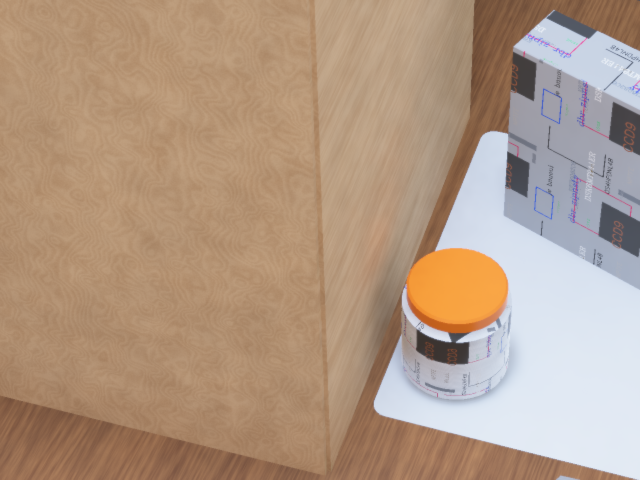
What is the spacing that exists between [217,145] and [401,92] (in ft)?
0.79

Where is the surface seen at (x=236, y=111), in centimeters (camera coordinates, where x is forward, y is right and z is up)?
(135.5, -5.5, 8.5)

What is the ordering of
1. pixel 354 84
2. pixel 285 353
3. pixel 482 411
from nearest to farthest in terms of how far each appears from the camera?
pixel 354 84 < pixel 285 353 < pixel 482 411

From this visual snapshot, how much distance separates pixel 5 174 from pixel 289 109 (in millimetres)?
253

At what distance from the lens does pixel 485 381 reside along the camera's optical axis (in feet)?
5.43

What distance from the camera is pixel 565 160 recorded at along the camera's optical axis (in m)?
1.71

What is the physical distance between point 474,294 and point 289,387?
173 millimetres

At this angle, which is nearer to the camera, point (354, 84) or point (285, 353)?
point (354, 84)

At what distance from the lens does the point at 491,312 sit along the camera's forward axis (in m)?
1.60

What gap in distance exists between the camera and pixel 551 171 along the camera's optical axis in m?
1.73

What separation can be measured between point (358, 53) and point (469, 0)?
382 millimetres

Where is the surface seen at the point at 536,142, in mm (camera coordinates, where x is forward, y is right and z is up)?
(1718, 181, 82)

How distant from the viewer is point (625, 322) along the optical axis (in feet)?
5.65

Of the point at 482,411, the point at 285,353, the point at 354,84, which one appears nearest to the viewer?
the point at 354,84

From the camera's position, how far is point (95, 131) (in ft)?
4.64

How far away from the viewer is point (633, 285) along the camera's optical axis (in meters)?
1.75

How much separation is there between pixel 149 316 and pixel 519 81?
1.229ft

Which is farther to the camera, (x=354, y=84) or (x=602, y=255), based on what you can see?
(x=602, y=255)

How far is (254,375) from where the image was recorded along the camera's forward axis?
1.56 meters

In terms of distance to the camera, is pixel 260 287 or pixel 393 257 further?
pixel 393 257

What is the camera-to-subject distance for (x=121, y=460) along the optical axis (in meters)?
1.64

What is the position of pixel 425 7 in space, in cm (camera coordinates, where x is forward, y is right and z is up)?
(159.8, 8.2, 18.1)

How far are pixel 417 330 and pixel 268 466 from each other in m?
0.16
